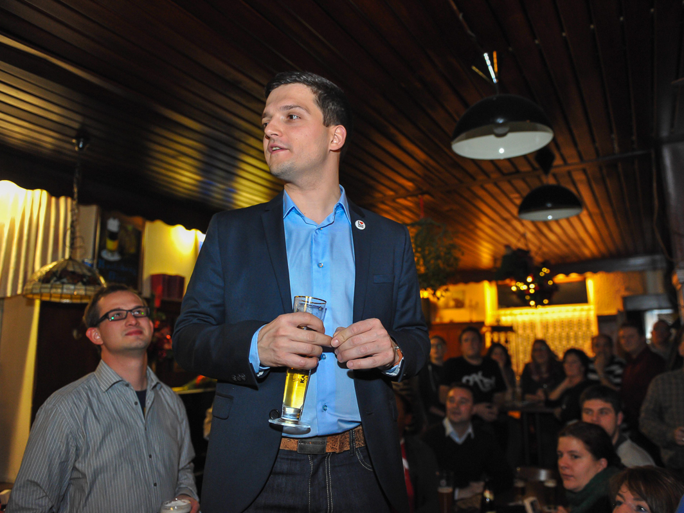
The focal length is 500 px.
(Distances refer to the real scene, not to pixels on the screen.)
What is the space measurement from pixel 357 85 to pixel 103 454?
108 inches

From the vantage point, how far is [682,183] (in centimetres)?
438

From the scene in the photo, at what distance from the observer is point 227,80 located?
11.5 ft

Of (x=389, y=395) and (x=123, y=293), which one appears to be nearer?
(x=389, y=395)

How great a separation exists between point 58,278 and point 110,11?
81.2 inches

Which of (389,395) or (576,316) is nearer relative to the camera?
(389,395)

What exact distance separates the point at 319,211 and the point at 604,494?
199 centimetres

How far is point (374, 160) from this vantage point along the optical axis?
492cm

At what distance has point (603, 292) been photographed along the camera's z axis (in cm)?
1018

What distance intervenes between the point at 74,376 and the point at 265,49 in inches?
148

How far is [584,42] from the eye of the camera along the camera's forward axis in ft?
10.1

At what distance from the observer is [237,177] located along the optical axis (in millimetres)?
5449

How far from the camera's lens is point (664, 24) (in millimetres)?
2879

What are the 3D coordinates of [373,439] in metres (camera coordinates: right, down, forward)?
(0.07, 0.39, 1.08)

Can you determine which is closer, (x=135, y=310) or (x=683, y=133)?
(x=135, y=310)

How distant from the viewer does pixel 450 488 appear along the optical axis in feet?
8.47

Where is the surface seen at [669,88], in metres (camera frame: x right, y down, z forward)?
(2.37, -1.22, 3.58)

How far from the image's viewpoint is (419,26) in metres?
2.93

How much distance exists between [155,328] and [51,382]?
5.73 feet

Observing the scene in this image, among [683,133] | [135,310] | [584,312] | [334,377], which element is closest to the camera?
[334,377]

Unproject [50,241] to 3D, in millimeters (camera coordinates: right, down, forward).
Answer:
(-2896, -151, 5111)

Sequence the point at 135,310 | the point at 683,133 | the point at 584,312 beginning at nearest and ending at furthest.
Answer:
1. the point at 135,310
2. the point at 683,133
3. the point at 584,312

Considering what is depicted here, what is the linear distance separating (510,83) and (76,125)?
344 centimetres
